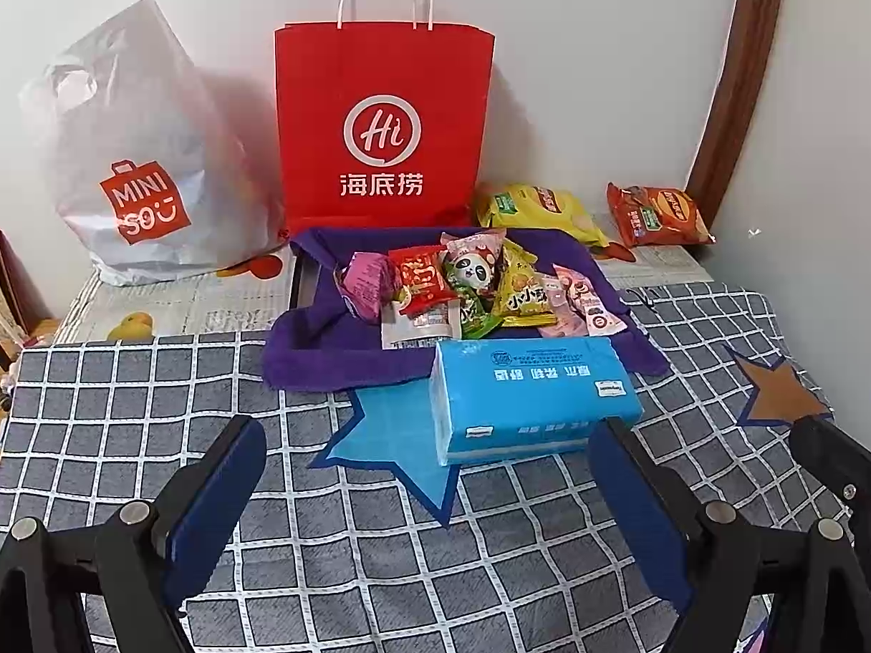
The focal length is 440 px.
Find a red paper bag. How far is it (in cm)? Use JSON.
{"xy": [381, 108], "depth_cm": 43.9}
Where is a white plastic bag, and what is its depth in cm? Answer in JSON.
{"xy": [142, 163], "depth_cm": 36.4}
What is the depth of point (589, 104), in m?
0.580
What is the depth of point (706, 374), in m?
0.411
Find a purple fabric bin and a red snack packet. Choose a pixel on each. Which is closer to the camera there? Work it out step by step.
Purple fabric bin: at (309, 364), depth ≈ 35.1 cm
Red snack packet: at (425, 286), depth ≈ 39.3 cm
Depths: 35.1 < 39.3
Closer: purple fabric bin
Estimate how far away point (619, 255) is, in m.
0.596
